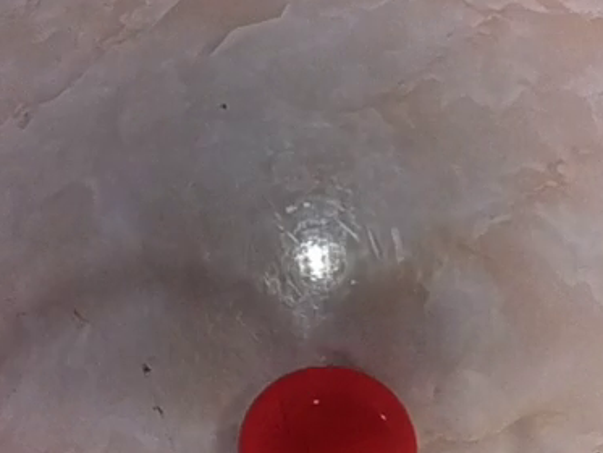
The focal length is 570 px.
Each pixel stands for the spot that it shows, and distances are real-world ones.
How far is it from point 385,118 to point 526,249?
59 mm

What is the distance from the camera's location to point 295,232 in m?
0.171

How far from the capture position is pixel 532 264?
163 millimetres

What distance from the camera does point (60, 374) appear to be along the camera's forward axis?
171 millimetres

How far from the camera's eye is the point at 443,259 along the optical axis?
0.166 metres

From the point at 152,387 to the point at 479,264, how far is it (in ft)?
0.349

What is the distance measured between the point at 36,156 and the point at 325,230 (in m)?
0.103

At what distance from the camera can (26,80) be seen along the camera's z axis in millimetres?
187

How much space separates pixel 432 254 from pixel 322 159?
44 millimetres

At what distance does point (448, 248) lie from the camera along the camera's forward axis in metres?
0.166

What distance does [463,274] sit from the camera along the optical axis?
0.165 meters

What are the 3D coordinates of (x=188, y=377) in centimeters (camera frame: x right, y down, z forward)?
(-3.5, 4.6, 16.8)

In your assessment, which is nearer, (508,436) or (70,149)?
(508,436)

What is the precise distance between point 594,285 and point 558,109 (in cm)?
5.8

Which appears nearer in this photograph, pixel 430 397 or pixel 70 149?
pixel 430 397

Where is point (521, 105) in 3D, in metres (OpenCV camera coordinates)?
(0.070, -0.039, 0.170)

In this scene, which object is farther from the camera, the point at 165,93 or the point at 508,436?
the point at 165,93

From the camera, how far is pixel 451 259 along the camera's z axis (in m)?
0.166

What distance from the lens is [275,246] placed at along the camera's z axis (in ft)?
0.560

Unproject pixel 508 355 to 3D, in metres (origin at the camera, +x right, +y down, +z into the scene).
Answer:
(0.061, 0.039, 0.160)

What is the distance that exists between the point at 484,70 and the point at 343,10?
5.0 centimetres
